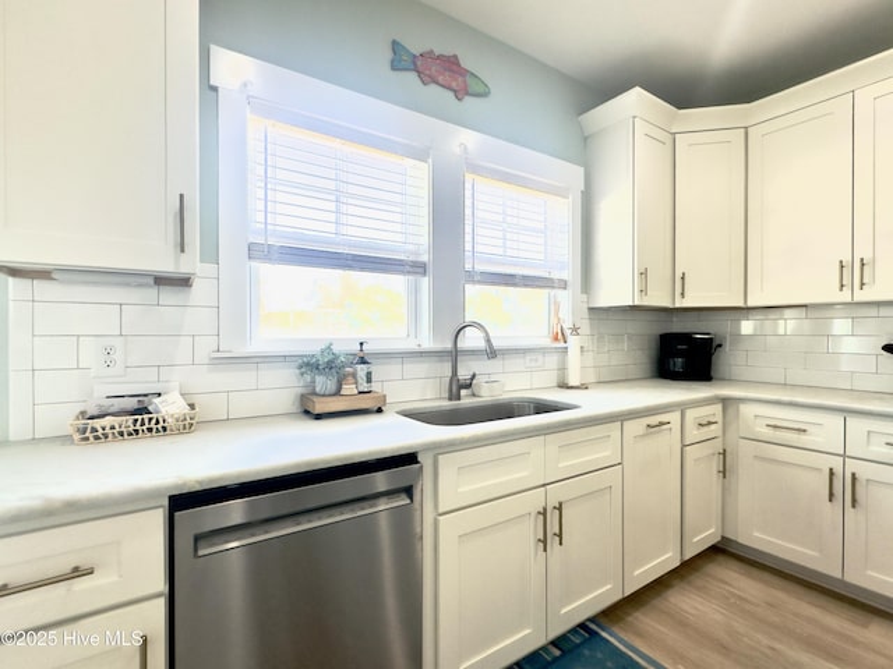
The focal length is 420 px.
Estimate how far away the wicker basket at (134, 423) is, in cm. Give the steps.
Endpoints: (70, 428), (197, 419)
Actual span ~ 36.8 cm
Apparent span = sqrt((197 - 70)**2 + (428 - 419)**2) = 127 px
Depth = focal length * actual span / apparent span = 420 * 36.8 / 127 = 121.7 cm
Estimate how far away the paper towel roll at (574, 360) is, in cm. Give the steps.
Endpoints: (574, 333), (574, 387)
Actual span ~ 30.2 cm
Apparent span = 387 - 333 = 54 px
Depth = focal length * actual span / apparent span = 420 * 30.2 / 54 = 234.9 cm
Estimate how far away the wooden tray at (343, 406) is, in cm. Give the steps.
Endpoints: (300, 406), (386, 404)
Actual span ~ 31.7 cm
Apparent span = sqrt((386 - 300)**2 + (406 - 404)**2) = 86 px
Depth = focal length * actual span / apparent span = 420 * 31.7 / 86 = 154.8 cm
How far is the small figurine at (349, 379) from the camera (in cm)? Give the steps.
Endpoints: (348, 367), (348, 395)
Actual span ~ 10.6 cm
Apparent span = 395 - 367 = 28 px
Depth = focal length * actual span / apparent span = 420 * 10.6 / 28 = 159.0 cm
